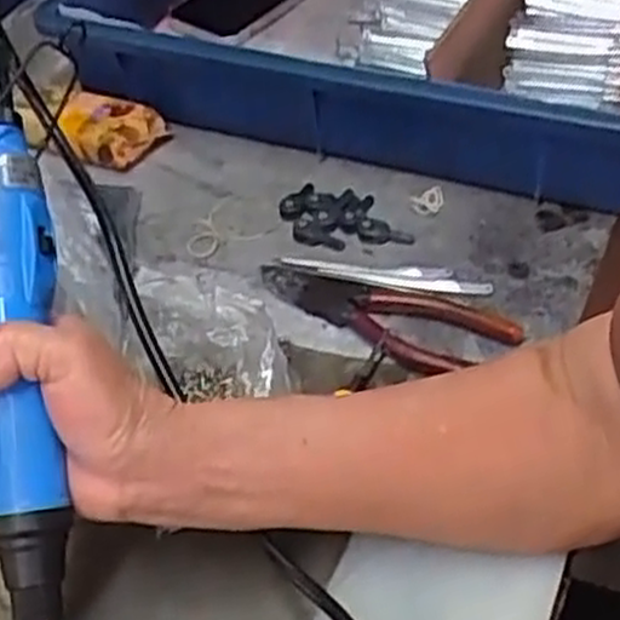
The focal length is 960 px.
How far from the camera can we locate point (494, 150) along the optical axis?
0.56 m

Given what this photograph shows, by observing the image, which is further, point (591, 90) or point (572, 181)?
point (591, 90)

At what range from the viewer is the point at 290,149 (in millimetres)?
645

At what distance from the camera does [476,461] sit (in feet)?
1.27

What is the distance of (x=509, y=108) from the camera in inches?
20.86

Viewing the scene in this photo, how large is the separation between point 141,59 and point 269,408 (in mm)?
316

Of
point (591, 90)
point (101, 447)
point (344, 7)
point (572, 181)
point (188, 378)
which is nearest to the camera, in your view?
point (101, 447)

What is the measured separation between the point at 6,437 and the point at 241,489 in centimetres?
9.6

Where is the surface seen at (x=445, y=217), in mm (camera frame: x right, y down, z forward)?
(82, -56, 583)

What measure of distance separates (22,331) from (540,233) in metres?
0.32

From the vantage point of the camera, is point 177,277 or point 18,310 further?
point 177,277

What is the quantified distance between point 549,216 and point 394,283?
0.11 metres

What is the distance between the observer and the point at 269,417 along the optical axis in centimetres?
39.8

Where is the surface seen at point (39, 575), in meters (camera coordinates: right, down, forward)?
(-0.107, 0.105, 0.379)

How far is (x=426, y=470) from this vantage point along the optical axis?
0.39 m

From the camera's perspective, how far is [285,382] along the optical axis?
457 mm

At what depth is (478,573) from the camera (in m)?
0.41

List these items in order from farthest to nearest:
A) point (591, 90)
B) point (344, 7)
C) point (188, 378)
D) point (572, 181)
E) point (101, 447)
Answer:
1. point (344, 7)
2. point (591, 90)
3. point (572, 181)
4. point (188, 378)
5. point (101, 447)

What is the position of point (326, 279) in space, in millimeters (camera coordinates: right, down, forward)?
(9, -18, 550)

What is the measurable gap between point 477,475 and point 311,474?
0.07m

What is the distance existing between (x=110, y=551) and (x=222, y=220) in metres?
0.23

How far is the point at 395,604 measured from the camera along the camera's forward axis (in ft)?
1.33

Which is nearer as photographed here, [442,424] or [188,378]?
[442,424]
